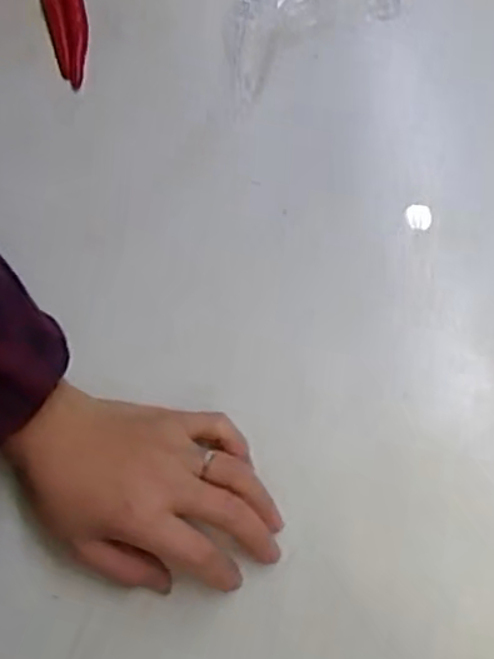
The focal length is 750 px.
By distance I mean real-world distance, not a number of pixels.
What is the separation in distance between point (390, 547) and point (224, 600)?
99 mm

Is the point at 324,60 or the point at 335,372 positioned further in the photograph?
the point at 324,60

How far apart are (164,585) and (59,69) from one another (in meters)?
0.343

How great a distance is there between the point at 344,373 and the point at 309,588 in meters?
0.127

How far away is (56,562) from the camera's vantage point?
430 mm

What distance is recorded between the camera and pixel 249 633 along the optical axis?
0.424 metres

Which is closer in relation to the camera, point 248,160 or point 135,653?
point 135,653

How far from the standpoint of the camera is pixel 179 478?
407mm

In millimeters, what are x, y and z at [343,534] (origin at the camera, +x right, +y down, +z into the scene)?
(56, 119, 434)

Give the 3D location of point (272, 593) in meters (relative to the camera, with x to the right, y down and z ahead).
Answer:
(0.015, 0.149, 0.427)

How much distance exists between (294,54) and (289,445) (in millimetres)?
267

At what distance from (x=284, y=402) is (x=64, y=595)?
0.166 meters

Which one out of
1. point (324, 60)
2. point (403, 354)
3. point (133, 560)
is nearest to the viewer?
point (133, 560)

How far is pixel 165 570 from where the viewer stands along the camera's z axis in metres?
0.423

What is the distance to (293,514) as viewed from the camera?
439 millimetres

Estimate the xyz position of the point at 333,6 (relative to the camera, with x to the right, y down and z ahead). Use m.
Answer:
(0.060, -0.225, 0.520)

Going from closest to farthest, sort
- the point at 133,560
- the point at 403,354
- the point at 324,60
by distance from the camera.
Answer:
the point at 133,560, the point at 403,354, the point at 324,60

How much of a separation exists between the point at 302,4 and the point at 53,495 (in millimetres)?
358

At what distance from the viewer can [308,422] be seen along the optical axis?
458 millimetres

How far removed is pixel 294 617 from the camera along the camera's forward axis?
16.63 inches

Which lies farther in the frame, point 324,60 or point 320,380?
point 324,60

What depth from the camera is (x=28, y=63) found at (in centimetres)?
53.0

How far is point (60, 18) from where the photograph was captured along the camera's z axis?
0.522 meters
